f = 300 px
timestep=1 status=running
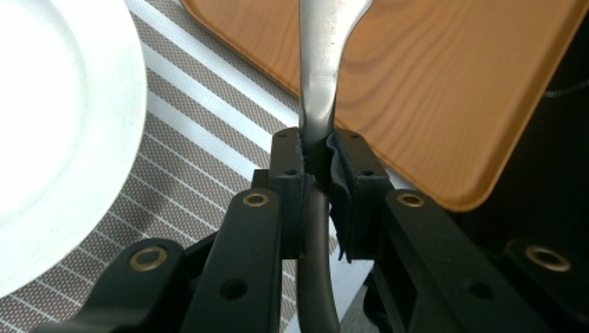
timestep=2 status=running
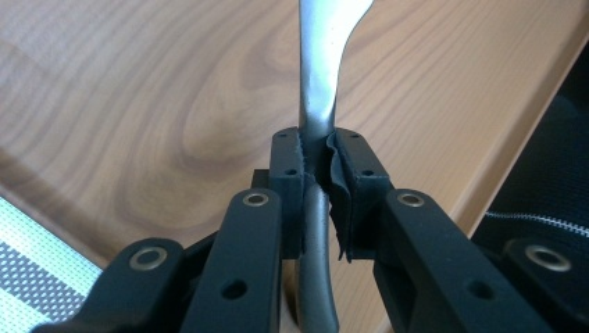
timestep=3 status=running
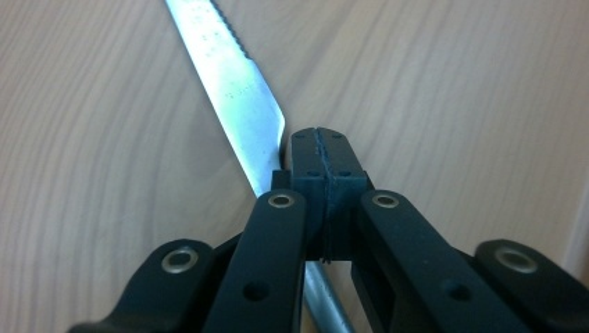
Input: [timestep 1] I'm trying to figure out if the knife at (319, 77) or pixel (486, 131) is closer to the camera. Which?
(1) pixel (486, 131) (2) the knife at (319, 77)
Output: (2)
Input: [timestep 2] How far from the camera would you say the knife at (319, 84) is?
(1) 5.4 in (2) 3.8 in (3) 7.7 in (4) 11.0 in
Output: (2)
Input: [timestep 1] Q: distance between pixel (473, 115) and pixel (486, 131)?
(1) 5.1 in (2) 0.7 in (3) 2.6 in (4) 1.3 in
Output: (2)
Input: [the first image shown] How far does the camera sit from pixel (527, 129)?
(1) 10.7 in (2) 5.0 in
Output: (1)
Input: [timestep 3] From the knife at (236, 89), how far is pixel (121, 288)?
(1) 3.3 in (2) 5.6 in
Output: (1)
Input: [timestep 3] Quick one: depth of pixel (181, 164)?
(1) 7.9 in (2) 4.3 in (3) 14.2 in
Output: (2)
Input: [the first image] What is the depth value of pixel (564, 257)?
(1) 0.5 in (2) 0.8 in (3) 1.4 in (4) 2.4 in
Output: (4)
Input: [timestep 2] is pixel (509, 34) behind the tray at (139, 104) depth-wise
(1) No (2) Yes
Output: (2)
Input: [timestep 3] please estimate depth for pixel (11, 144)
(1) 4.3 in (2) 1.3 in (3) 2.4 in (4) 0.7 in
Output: (1)
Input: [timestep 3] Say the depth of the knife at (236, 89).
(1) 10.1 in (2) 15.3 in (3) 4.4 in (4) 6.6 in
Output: (3)
